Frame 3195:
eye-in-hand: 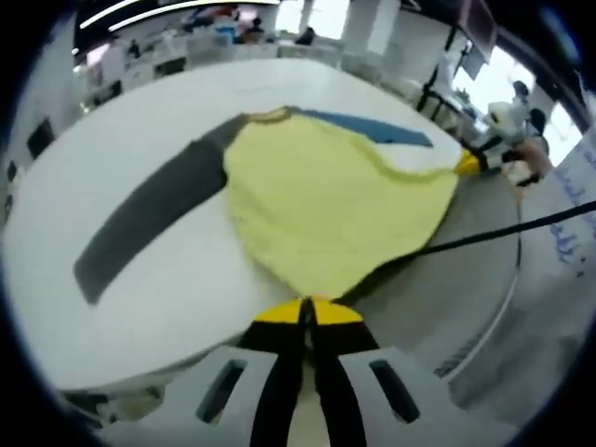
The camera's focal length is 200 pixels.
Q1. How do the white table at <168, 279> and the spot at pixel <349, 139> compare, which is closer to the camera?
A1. the white table at <168, 279>

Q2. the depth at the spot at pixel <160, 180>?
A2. about 25.5 cm

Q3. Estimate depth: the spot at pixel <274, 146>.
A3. about 33.7 cm

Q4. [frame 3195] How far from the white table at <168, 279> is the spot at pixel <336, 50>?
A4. about 301.8 cm

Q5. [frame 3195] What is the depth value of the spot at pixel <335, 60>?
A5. about 204.3 cm

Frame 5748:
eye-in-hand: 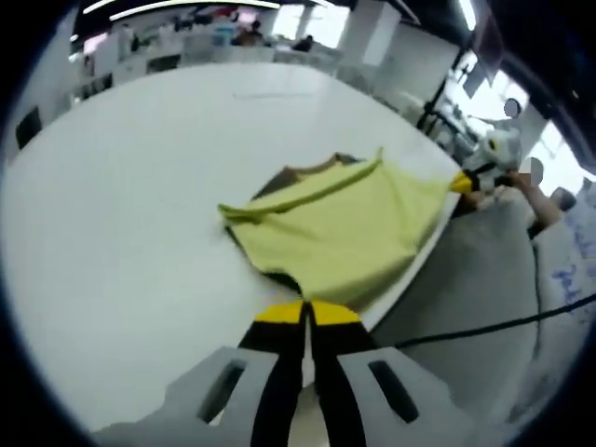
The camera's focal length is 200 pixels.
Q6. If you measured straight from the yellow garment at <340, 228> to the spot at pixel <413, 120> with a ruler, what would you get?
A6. about 233.6 cm

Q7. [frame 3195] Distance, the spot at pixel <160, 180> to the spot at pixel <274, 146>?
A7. about 20.8 cm

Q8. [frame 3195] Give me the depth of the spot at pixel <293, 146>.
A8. about 34.7 cm

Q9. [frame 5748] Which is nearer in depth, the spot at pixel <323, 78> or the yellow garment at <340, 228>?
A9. the yellow garment at <340, 228>

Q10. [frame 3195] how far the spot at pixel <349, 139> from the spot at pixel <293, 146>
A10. about 13.4 cm

